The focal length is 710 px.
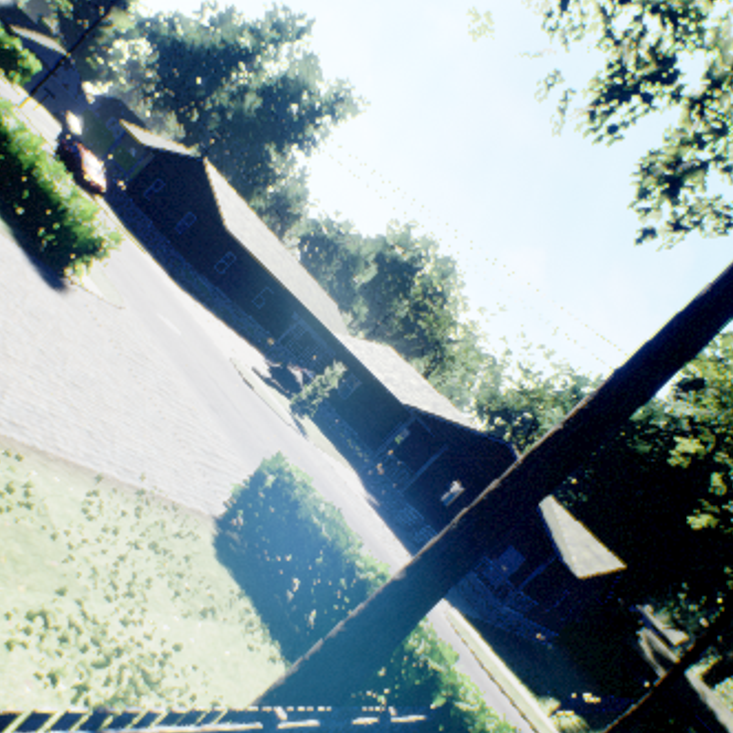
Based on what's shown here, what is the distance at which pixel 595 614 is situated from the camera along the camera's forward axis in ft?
185

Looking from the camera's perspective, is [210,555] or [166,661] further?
[210,555]

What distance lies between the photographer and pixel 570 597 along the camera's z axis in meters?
39.9

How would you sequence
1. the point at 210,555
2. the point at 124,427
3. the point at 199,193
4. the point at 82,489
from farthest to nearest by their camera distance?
the point at 199,193, the point at 124,427, the point at 210,555, the point at 82,489

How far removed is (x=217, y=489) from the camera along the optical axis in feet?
50.9

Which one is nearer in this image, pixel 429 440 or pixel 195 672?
pixel 195 672

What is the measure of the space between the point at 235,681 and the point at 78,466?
4059 mm

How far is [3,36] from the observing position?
60.8m

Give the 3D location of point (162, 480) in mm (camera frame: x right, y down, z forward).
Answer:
(-3925, 2201, 13154)

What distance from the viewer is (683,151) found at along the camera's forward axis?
35.0 ft

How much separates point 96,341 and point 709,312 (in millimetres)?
13902

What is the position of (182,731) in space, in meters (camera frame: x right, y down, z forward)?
(-1.50, 2.96, 5.48)

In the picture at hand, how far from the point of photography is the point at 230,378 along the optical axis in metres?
29.4

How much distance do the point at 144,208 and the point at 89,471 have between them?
42410 millimetres

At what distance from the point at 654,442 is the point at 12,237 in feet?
151

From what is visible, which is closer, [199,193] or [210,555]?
[210,555]

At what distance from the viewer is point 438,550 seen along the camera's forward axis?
27.9 feet

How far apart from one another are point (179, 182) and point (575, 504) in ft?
128

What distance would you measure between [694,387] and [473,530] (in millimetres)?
53640

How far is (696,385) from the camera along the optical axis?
56.3 m

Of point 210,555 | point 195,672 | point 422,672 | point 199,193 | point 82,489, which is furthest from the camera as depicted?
point 199,193

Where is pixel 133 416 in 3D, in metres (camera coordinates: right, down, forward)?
(-5.05, 1.11, 14.87)

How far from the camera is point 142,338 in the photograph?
21529 millimetres
